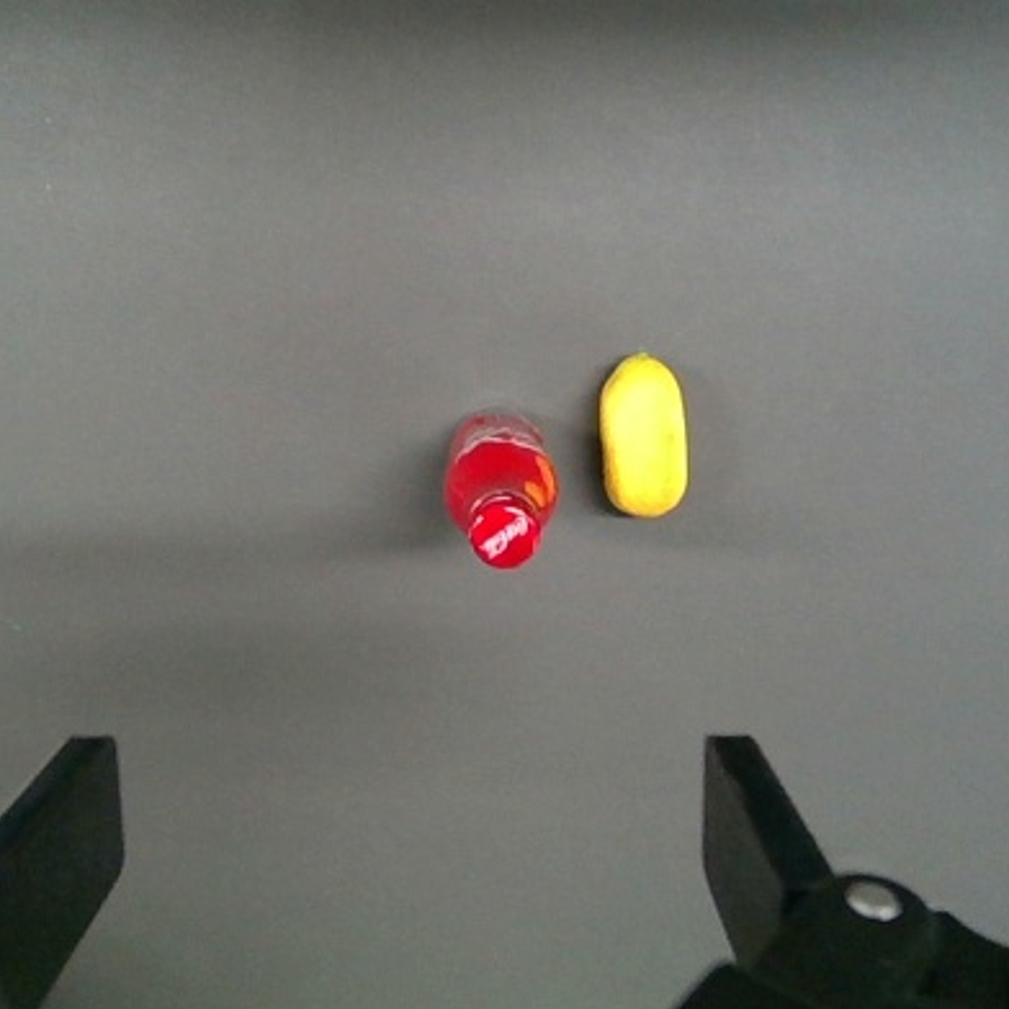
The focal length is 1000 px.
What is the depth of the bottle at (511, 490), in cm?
44.1
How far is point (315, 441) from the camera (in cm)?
56.5
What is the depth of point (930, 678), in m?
0.583
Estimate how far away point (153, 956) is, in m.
0.608
